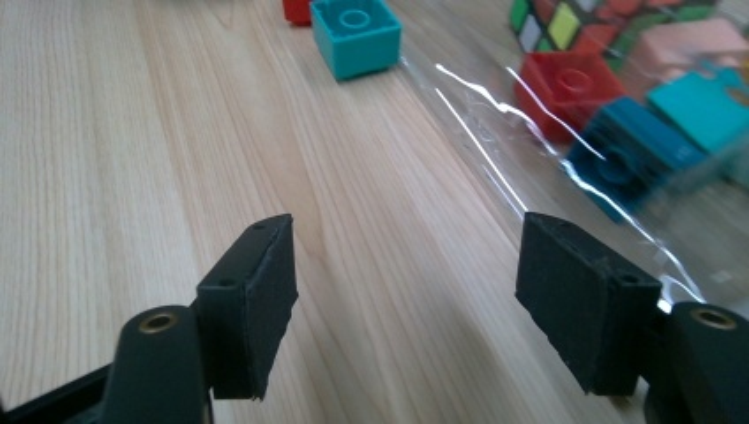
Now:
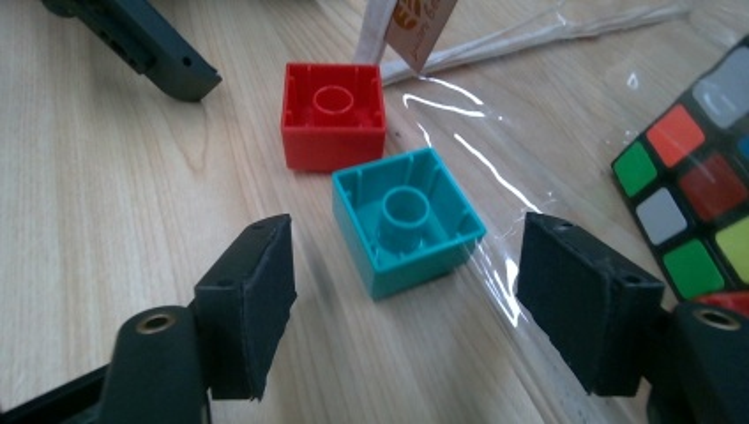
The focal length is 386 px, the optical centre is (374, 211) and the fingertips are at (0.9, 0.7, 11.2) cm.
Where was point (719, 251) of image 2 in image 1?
[551, 38]
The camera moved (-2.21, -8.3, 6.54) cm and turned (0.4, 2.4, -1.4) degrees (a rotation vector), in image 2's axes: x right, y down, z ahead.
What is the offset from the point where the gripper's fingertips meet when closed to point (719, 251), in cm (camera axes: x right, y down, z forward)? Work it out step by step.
Same point in image 1: (551, 38)
Lens distortion: small
With the camera's turn undone = (551, 38) rotated by (-0.4, -2.4, 1.4) degrees = (535, 48)
Parallax in y = 48 - 251 = -203 px
Pixels from centre = 48 - 211 = -163 px
Depth = (focal length × move down - pixels from centre × move ahead) / parallax = (386 × (-8.3) - (-163) × 6.54) / (-203) = (-3203.8 - (-1066.02)) / (-203) = -2137.78 / (-203) = 10.5 cm
Right of the camera = (x - centre x) × depth / focal length = (719 - 374) × 10.5 / 386 = 9.4 cm
Down from the camera = (y - centre y) × depth / focal length = (251 - 211) × 10.5 / 386 = 1.1 cm
Offset = (right, down, depth) - fingertips = (9.4, 1.1, 10.5) - (0.9, 0.7, 11.2) = (8.5, 0.4, -0.7) cm
Between the fingers? no
